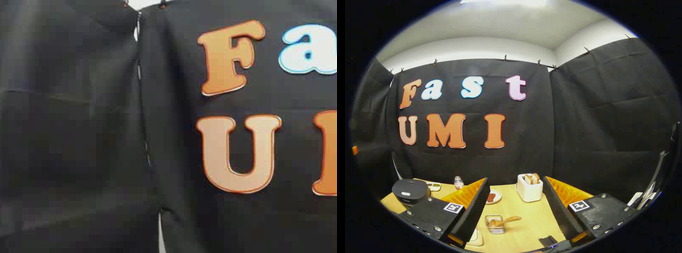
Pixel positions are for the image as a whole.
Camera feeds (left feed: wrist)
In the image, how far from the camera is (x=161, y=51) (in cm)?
111.3

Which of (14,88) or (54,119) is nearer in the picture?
(14,88)

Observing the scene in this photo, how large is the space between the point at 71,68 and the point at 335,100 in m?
0.84

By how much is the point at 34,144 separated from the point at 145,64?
62.6 centimetres

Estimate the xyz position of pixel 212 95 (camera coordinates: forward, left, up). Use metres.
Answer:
(0.960, -0.156, 0.127)

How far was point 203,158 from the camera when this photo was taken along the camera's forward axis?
0.97 meters

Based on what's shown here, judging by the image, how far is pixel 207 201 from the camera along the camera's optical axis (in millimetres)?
962

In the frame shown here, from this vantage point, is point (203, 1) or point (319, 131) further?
point (203, 1)

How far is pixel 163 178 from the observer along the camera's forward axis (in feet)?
3.43

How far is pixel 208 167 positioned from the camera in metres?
0.94

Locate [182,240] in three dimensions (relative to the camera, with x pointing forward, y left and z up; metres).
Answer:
(1.004, -0.037, -0.520)

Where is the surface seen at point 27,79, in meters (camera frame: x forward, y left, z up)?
(0.648, 0.384, 0.148)

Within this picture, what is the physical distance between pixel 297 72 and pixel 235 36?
0.941 ft

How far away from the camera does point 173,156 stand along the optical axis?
1041mm

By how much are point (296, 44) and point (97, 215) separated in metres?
0.91

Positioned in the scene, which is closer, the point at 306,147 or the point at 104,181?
the point at 306,147

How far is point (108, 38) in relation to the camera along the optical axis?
97.6 cm

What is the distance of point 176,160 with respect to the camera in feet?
3.40

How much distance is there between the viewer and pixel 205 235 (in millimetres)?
985

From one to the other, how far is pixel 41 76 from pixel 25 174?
11.65 inches

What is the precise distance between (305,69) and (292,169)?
38.1 cm

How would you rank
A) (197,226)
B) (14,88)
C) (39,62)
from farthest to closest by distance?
(197,226), (39,62), (14,88)

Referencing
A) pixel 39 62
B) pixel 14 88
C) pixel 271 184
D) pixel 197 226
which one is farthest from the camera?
pixel 197 226
